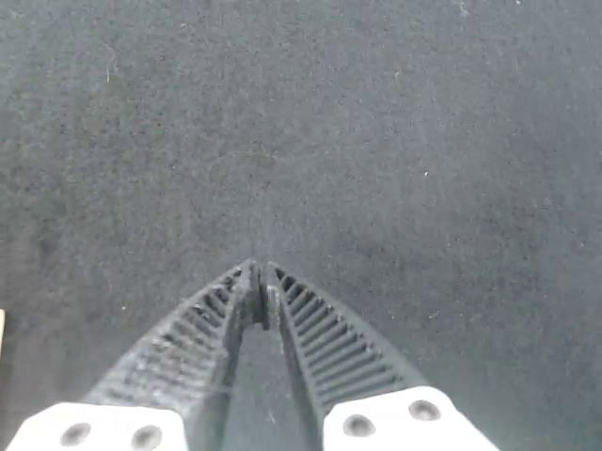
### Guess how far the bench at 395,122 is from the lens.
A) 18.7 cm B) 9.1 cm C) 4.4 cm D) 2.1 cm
A) 18.7 cm

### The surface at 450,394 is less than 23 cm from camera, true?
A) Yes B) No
A) Yes

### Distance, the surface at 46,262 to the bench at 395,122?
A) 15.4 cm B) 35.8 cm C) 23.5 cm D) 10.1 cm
A) 15.4 cm

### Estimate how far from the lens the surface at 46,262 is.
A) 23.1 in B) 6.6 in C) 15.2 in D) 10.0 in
B) 6.6 in

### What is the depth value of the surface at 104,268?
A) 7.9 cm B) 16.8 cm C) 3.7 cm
B) 16.8 cm

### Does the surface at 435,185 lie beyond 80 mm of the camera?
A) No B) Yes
B) Yes

